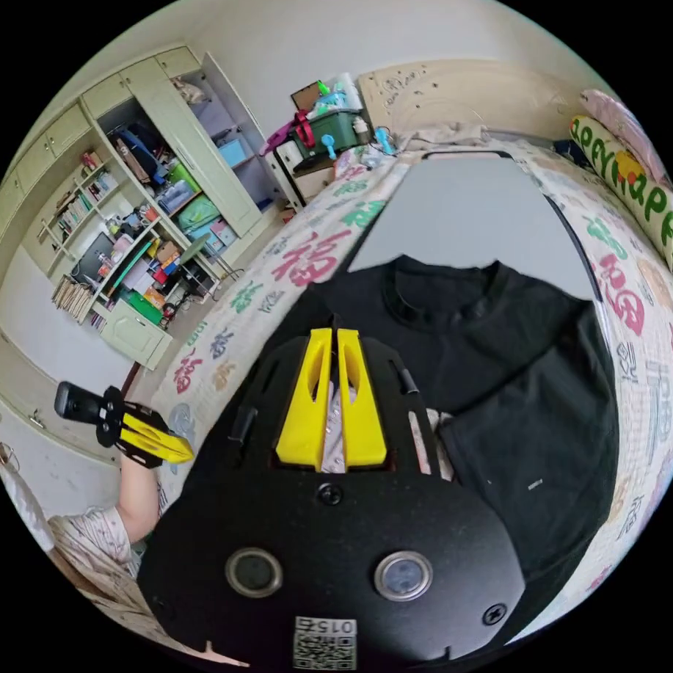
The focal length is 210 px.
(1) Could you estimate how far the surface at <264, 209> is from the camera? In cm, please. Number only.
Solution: 255.9
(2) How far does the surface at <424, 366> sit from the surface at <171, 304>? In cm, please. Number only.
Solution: 326.8
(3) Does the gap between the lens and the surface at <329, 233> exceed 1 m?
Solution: no
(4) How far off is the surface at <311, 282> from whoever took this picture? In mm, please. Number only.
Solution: 492
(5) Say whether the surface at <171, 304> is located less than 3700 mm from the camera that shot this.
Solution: yes
